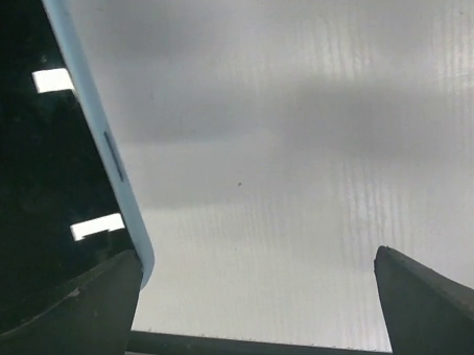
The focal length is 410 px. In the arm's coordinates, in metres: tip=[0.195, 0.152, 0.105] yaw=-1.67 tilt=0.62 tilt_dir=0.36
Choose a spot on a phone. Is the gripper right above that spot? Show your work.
Phone: at (31, 206)
Where the gripper would land: (309, 186)
Offset right in the image ≈ -0.082 m
Offset up in the image ≈ 0.017 m (measured parallel to the ground, though from here the point appears below the landing spot)
Image right, in the arm's axes = (cos(yaw), sin(yaw)) = (cos(-1.67), sin(-1.67)) = (-0.099, -0.995)
Image up, in the arm's axes = (-sin(yaw), cos(yaw)) = (0.995, -0.099)
Move = offset right × image right + offset up × image up = -0.082 × (-0.099, -0.995) + 0.017 × (0.995, -0.099) = (0.025, 0.080) m
Goal = tip + move = (0.195, 0.152) + (0.025, 0.080) = (0.220, 0.232) m
Length of the move = √(0.025² + 0.080²) = 0.084 m
Lined up (within 0.02 m)? 0.084 ≥ 0.02, so no
